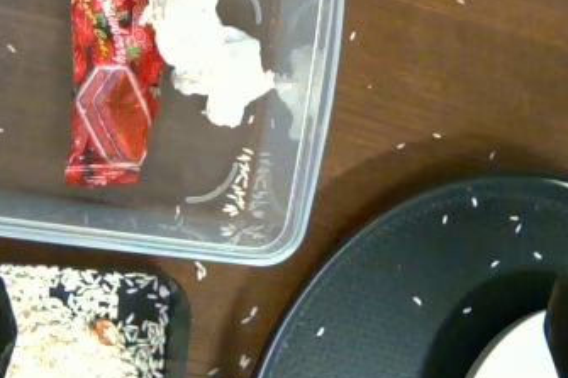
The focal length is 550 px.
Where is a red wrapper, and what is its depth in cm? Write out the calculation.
Position in the image: (116, 51)
Edge pixels: (73, 73), (160, 74)
Apparent size = √((160 - 73)² + (74 - 73)²) = 87 px
True size ≈ 4.9 cm
Distance = focal length · true size / apparent size = 550 · 4.9 / 87 = 31.0 cm
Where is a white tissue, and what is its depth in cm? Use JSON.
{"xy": [209, 51], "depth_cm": 32.5}
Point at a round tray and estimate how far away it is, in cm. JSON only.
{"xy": [446, 268], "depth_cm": 36.2}
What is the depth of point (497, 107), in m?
0.391
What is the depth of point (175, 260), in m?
0.329
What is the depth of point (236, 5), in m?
0.357
